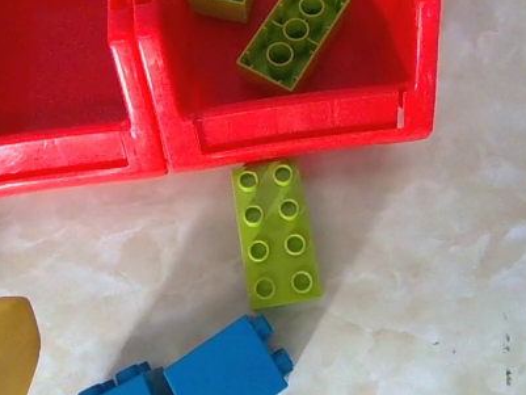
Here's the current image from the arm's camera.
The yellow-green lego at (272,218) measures 3 cm across.
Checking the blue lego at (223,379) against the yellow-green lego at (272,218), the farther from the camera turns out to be the yellow-green lego.
